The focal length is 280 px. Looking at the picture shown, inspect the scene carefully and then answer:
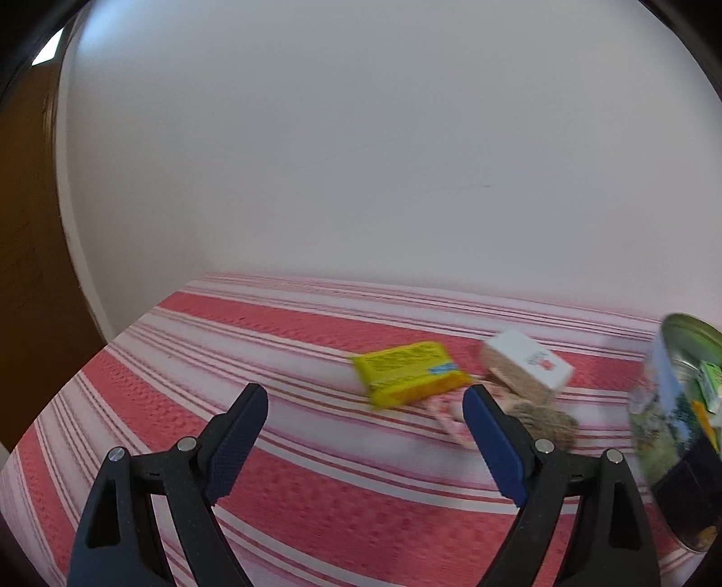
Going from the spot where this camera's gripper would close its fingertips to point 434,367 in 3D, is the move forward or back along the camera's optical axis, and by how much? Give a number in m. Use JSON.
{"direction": "forward", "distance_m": 0.062}

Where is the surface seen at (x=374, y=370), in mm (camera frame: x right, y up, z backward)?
(9, -49, -198)

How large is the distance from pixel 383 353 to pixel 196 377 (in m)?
0.165

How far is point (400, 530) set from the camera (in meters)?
0.107

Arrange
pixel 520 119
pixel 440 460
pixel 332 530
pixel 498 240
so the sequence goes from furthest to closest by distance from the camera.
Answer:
pixel 498 240, pixel 520 119, pixel 440 460, pixel 332 530

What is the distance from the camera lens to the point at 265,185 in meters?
0.340

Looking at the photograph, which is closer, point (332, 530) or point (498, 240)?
point (332, 530)

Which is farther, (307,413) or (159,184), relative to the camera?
(159,184)

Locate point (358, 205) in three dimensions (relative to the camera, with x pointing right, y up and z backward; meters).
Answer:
(-0.005, 0.115, -0.317)

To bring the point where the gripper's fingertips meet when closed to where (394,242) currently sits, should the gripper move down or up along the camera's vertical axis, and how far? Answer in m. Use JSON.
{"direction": "up", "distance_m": 0.107}

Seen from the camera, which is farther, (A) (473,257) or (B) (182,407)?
(A) (473,257)

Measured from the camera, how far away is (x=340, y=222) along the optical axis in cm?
33.5

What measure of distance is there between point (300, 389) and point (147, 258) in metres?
0.570

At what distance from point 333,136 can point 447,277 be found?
21.7cm

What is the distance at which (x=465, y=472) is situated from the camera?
0.133m

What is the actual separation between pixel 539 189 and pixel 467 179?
83 mm

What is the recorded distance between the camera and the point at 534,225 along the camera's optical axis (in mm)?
261

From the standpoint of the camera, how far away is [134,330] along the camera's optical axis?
10.89 inches

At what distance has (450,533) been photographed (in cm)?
10.2

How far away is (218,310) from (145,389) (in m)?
0.140

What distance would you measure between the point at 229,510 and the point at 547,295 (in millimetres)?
379

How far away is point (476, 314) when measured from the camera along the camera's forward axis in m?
0.277

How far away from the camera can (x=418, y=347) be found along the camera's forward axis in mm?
219

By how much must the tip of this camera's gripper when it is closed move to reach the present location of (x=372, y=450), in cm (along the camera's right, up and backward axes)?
(0.7, -5.6, -2.4)

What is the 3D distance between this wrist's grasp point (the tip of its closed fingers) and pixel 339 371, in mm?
91

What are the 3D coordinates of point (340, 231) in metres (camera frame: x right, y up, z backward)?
(-0.028, 0.089, -0.343)

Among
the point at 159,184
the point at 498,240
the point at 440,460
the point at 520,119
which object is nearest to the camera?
the point at 440,460
